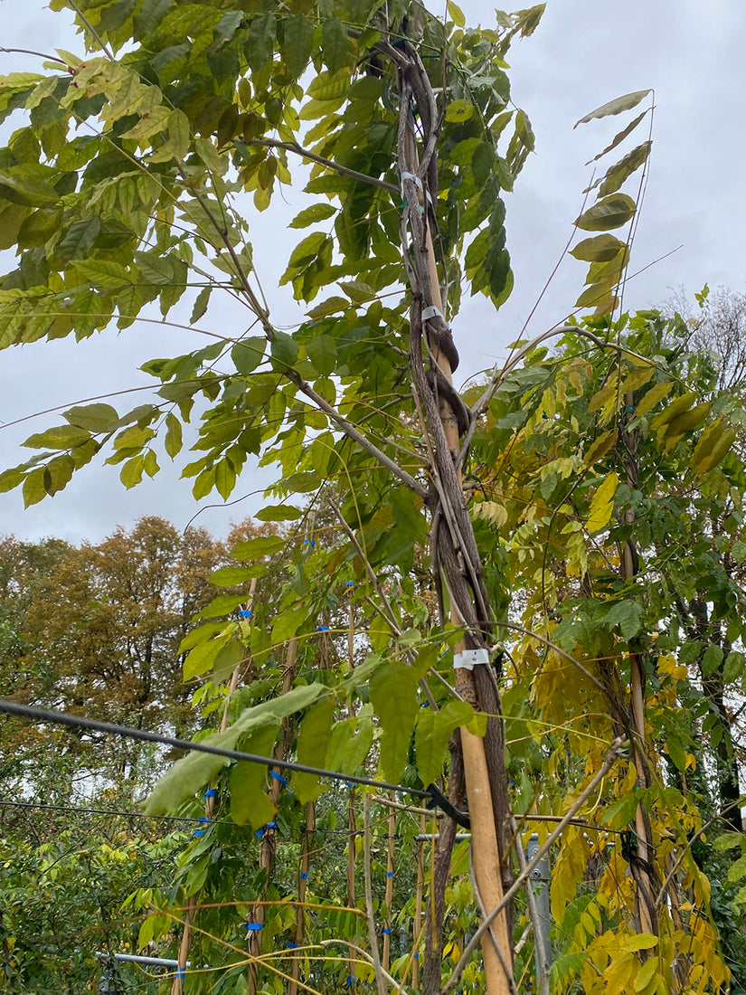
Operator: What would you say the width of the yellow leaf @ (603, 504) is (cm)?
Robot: 3 centimeters.
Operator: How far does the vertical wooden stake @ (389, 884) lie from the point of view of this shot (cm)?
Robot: 191 centimeters.
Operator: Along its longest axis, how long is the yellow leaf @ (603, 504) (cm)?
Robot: 7 centimeters.
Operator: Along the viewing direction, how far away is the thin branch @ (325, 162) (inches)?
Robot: 40 inches.
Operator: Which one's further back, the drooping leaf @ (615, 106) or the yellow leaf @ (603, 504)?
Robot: The yellow leaf.
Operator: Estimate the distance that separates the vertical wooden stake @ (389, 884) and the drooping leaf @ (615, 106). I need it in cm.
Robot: 161 centimeters.
